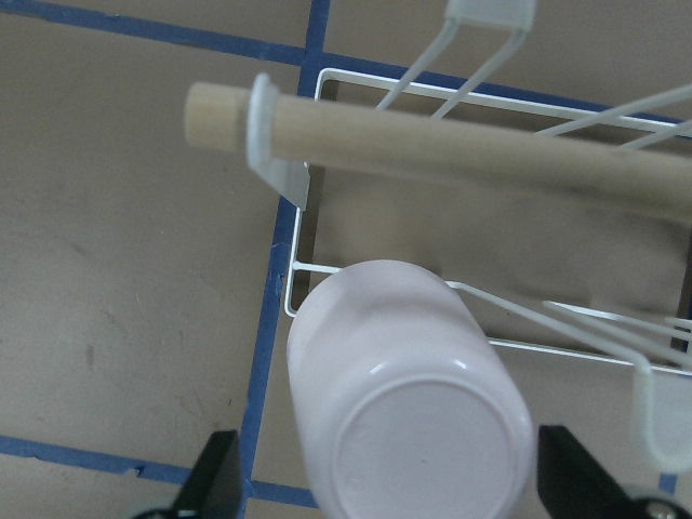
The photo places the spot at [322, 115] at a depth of 10.1cm.
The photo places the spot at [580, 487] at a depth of 11.8cm.
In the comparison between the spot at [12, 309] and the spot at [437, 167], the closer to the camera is the spot at [437, 167].
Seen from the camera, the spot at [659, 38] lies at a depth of 27.4cm.
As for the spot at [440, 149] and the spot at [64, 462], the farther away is the spot at [64, 462].
